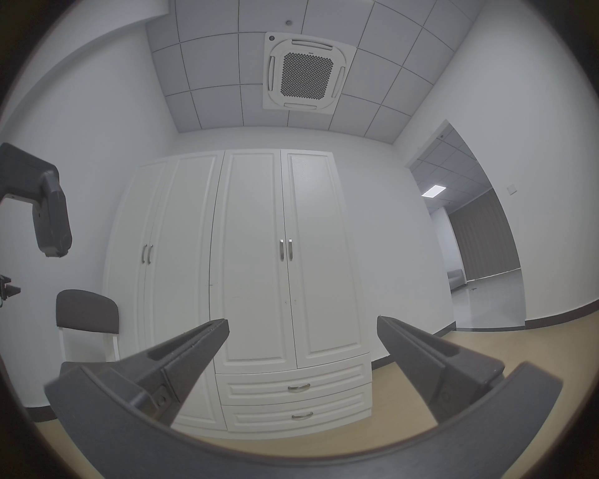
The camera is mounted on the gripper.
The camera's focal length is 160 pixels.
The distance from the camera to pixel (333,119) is 1.93 meters.
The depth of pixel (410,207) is 1.84 meters.
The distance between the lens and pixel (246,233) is 0.83 meters.
